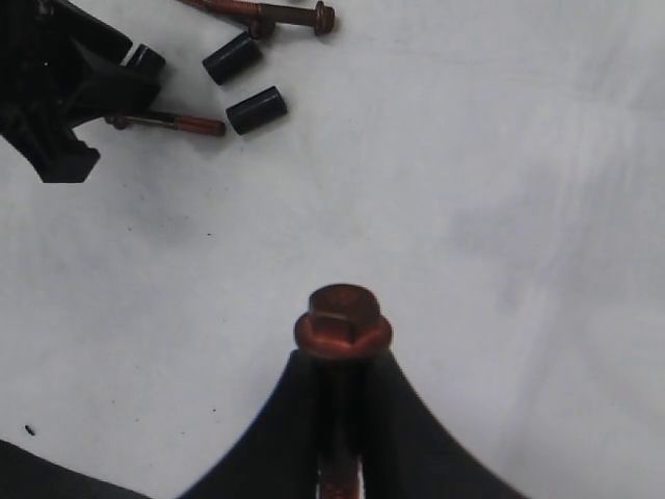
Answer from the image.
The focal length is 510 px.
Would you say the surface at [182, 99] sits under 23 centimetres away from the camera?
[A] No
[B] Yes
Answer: [A] No
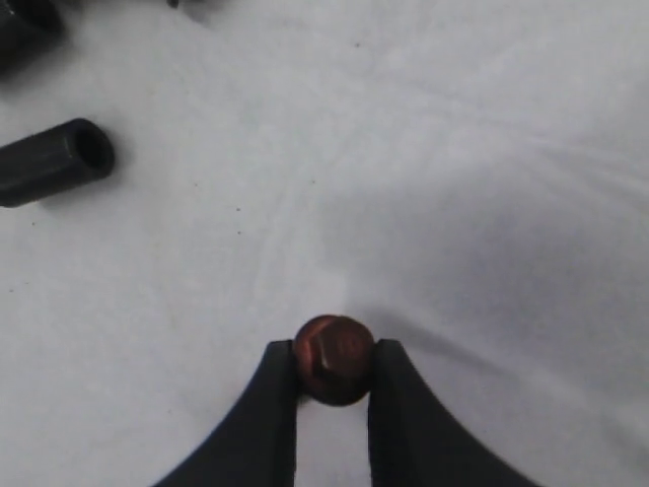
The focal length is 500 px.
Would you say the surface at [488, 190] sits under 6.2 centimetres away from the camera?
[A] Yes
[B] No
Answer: [B] No
